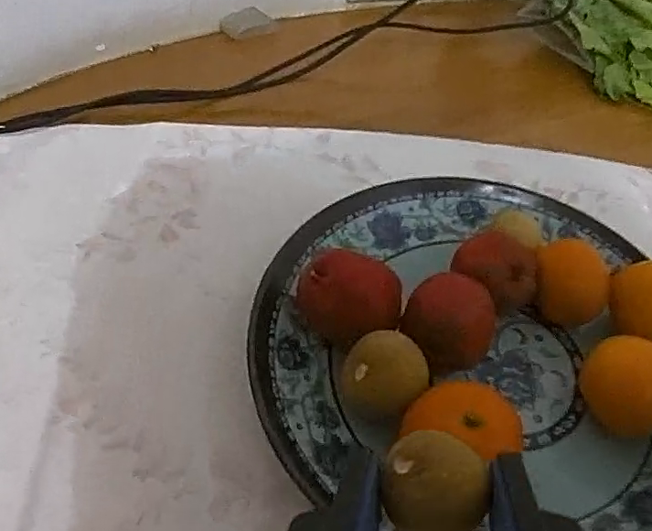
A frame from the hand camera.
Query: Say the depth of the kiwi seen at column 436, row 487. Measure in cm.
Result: 10.4 centimetres or so.
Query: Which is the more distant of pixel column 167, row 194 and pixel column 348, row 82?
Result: It's pixel column 348, row 82.
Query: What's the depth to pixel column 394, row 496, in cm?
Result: The camera is 10.7 centimetres from pixel column 394, row 496.
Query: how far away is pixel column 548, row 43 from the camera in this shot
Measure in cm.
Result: It's about 39.4 centimetres away.
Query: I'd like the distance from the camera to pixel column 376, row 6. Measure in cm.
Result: I'd estimate 45.0 centimetres.
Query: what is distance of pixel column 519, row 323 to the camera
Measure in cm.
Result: Estimated at 20.3 centimetres.
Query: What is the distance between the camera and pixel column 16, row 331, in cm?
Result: It's roughly 19.2 centimetres from the lens.
